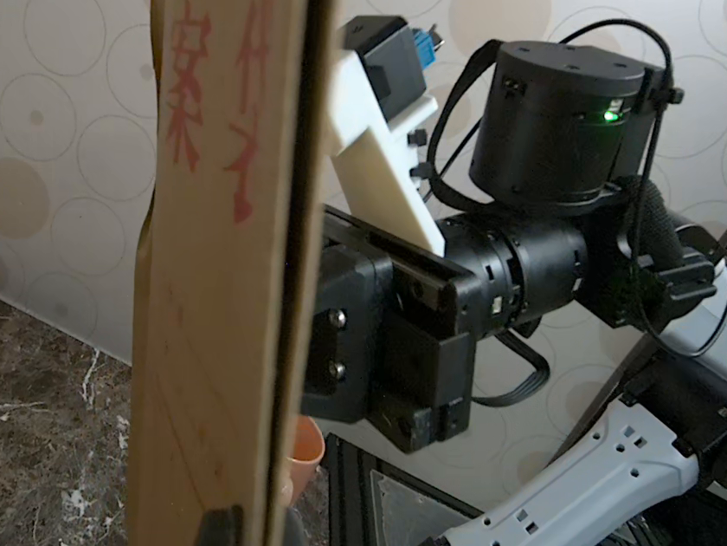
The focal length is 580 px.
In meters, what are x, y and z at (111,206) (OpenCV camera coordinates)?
(-0.330, -0.080, 0.706)

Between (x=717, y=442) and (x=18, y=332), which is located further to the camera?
(x=18, y=332)

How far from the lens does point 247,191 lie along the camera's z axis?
0.07m

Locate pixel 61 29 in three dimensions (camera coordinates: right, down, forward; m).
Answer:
(-0.366, -0.276, 0.625)

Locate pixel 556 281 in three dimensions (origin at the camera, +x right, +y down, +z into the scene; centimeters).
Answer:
(8.4, 0.2, 29.1)

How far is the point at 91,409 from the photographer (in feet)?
2.02

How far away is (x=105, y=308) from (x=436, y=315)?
65.2cm

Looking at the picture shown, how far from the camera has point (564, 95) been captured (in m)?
0.25

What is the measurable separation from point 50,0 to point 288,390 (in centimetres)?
72.5

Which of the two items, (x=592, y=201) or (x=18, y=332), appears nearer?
(x=592, y=201)

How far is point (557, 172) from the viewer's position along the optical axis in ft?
0.86

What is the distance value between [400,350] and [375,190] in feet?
0.19

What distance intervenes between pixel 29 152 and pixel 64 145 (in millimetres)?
49

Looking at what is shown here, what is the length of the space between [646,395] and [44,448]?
0.54 m

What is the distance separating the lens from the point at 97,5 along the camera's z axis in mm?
619

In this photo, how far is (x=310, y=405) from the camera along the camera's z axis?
9.32 inches

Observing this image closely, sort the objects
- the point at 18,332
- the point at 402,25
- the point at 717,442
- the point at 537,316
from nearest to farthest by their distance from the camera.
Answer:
the point at 402,25 → the point at 537,316 → the point at 717,442 → the point at 18,332

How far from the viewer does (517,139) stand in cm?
26.5

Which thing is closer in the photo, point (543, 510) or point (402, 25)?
point (402, 25)

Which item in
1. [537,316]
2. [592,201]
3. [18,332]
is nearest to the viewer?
[592,201]

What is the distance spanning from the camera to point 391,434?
24.1cm

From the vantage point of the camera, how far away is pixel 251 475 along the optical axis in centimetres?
7.4

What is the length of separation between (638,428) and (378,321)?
37.9 centimetres
